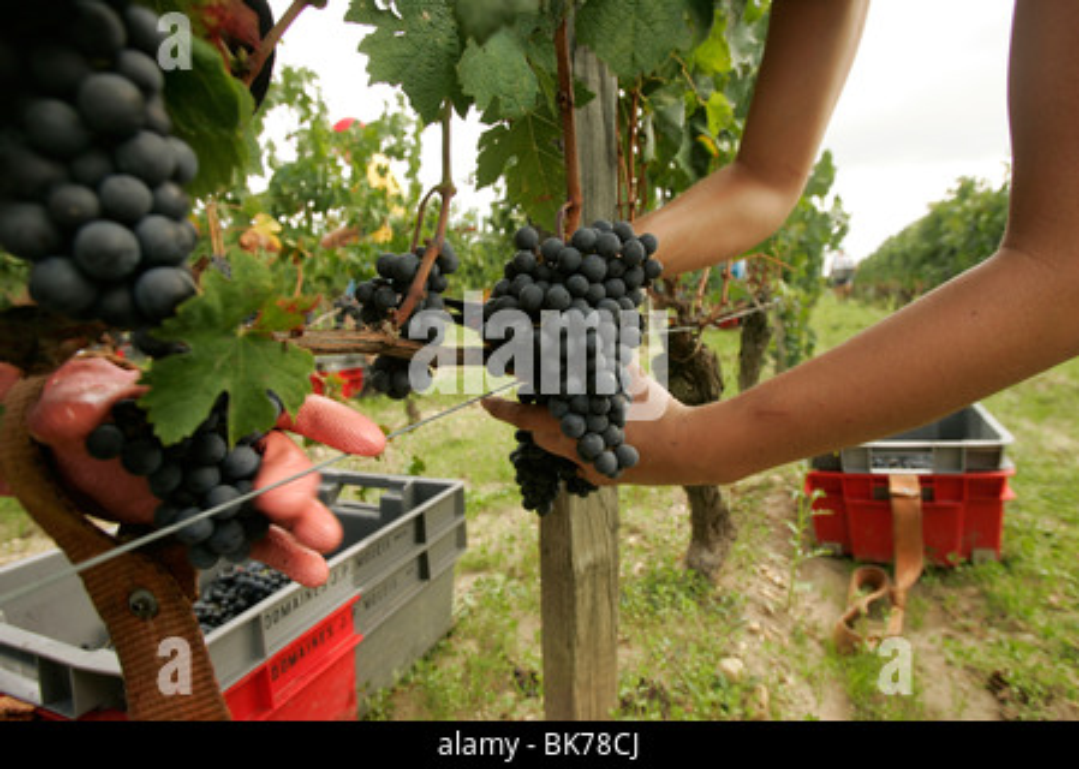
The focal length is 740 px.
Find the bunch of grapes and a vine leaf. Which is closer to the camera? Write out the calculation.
Bunch of grapes: at (575, 347), depth ≈ 44.6 cm
Vine leaf: at (227, 356), depth ≈ 33.6 cm
Compare the depths: 33.6 < 44.6
Answer: vine leaf
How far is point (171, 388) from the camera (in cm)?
32.7
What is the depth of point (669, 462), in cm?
53.7
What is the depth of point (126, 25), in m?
0.275
